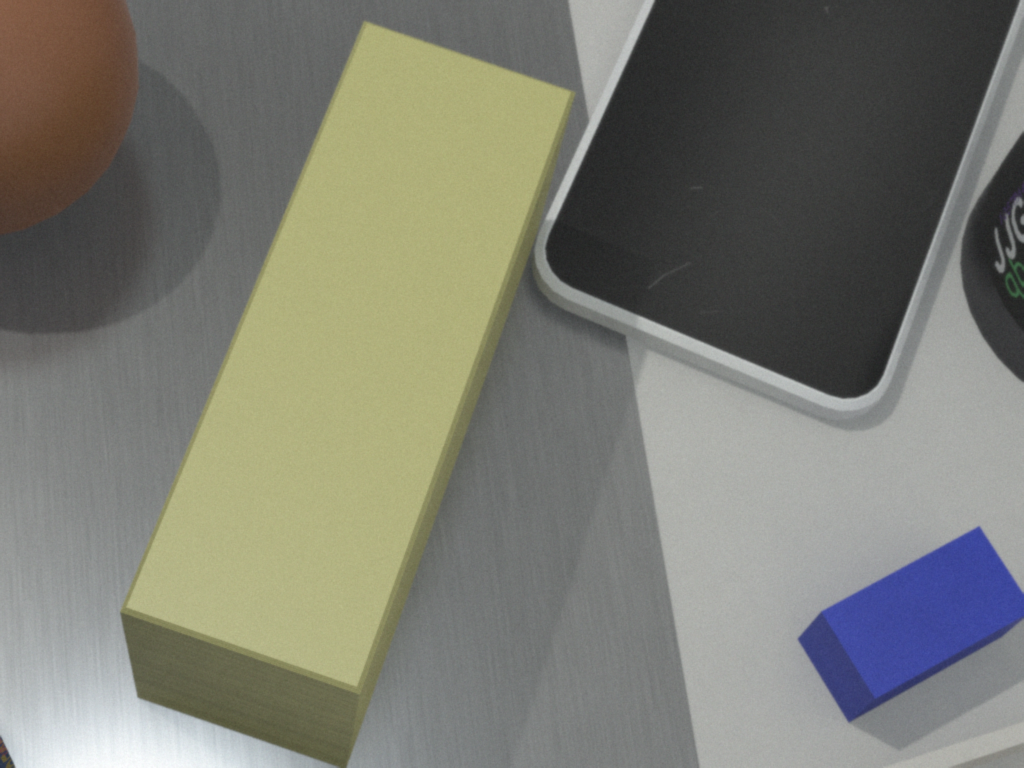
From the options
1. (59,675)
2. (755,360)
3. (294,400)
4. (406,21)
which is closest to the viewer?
(294,400)

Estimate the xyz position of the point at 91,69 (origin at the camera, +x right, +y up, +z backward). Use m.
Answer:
(-0.077, 0.058, -0.390)

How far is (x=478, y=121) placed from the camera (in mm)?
386

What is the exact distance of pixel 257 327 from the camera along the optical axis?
366mm

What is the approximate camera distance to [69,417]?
41.8 cm

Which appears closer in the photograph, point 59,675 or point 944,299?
point 59,675

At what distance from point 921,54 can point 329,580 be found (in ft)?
0.635

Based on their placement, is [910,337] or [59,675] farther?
[910,337]

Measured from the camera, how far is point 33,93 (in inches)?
15.05

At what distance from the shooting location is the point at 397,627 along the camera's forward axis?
16.13 inches

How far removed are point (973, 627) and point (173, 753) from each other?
15.2cm

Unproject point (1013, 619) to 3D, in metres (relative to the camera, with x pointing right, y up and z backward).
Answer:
(0.095, -0.045, -0.404)

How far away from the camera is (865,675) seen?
0.397 meters

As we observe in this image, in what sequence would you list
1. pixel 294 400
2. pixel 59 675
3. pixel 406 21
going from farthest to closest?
pixel 406 21, pixel 59 675, pixel 294 400

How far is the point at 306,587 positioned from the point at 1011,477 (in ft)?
0.531

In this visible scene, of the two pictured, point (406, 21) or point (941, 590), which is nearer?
point (941, 590)

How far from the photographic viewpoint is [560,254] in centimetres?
43.5

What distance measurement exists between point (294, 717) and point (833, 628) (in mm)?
103

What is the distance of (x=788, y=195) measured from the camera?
0.446 metres

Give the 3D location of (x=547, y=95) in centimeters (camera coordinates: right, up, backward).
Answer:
(0.6, 5.3, -39.0)

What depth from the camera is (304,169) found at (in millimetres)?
379

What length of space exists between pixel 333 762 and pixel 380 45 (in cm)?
13.2
